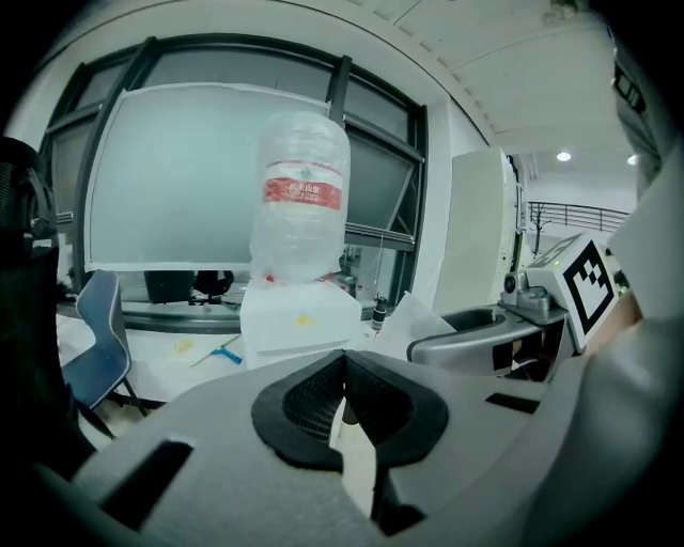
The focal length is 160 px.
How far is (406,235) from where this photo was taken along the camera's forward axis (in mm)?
1317

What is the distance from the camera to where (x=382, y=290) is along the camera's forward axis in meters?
1.745

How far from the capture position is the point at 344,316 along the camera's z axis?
403 mm

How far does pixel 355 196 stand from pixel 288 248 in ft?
3.278

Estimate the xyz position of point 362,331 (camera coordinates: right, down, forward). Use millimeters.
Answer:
(154, 442, 1133)

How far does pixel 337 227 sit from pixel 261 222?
0.188 meters

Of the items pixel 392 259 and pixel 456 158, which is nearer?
pixel 456 158

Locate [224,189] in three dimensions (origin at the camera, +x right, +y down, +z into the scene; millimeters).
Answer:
(-669, -470, 749)

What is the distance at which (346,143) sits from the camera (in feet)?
1.225

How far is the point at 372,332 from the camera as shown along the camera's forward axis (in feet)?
3.746

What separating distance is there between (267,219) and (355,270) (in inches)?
49.30

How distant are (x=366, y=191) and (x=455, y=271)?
0.938m

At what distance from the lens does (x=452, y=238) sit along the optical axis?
3.599 ft

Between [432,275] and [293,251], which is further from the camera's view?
[432,275]

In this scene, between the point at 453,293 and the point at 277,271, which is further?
the point at 453,293

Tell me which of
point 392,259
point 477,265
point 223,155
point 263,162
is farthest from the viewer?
point 392,259

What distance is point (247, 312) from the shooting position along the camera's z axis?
30.4 cm

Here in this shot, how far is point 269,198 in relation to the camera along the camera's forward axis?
332 millimetres

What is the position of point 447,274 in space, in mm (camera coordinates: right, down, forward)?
(826, 20, 1135)

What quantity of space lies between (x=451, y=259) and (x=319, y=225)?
1.165 m

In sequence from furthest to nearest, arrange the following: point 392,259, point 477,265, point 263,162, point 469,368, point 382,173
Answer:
point 392,259 > point 382,173 > point 477,265 > point 263,162 > point 469,368

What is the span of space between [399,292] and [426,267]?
0.375 m

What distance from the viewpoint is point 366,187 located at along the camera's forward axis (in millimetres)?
1199
